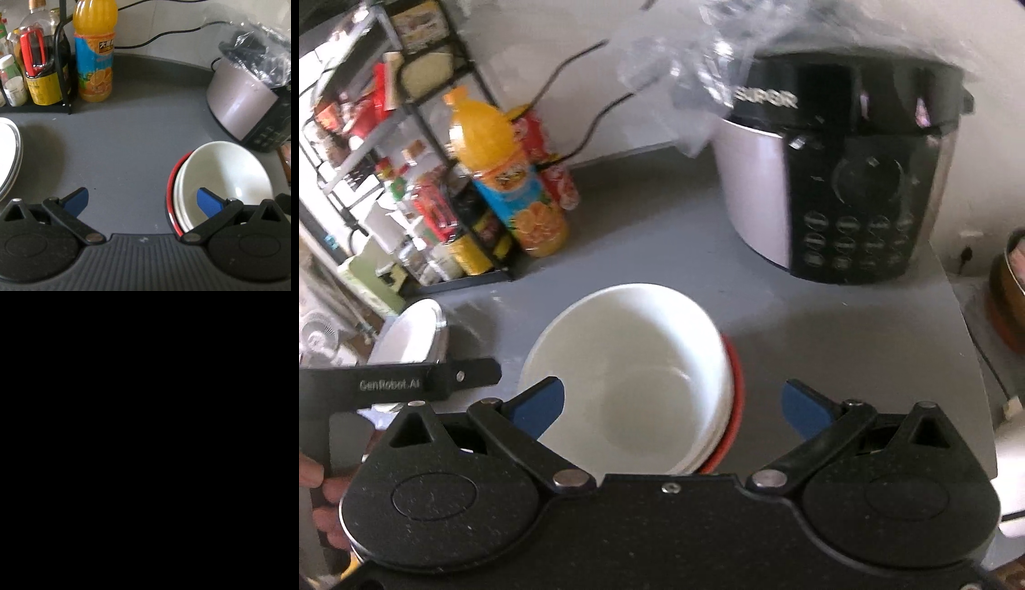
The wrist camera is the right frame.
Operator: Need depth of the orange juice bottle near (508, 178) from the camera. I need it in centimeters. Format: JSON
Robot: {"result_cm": 38.3}
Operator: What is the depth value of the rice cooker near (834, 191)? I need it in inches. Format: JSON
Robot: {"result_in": 8.6}
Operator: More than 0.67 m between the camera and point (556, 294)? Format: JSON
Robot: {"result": false}
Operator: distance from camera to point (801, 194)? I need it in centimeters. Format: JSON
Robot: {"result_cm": 23.6}
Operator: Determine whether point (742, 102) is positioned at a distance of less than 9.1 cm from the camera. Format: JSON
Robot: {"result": false}
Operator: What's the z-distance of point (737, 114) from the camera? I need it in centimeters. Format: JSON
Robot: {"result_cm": 21.2}
